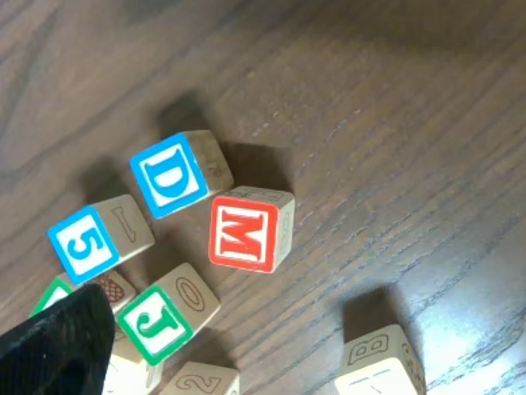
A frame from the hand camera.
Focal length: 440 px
Would a ruler show the blue-faced cube at x=181, y=172 as wider than 7 cm? (Y/N)
Answer:
N
camera to the blue-faced cube at x=181, y=172 distance pls
Use centimetres. A rough figure will do.
Answer:
19
